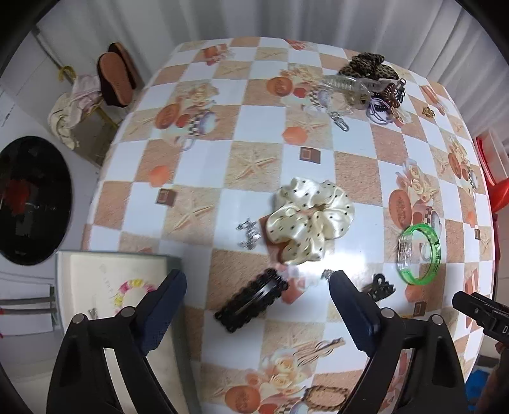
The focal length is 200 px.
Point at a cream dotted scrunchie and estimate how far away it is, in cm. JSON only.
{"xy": [306, 233], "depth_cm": 16.8}
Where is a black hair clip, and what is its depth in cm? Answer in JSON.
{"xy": [260, 294], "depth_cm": 18.2}
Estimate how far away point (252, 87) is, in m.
0.257
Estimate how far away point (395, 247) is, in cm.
19.0
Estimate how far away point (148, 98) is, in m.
0.262
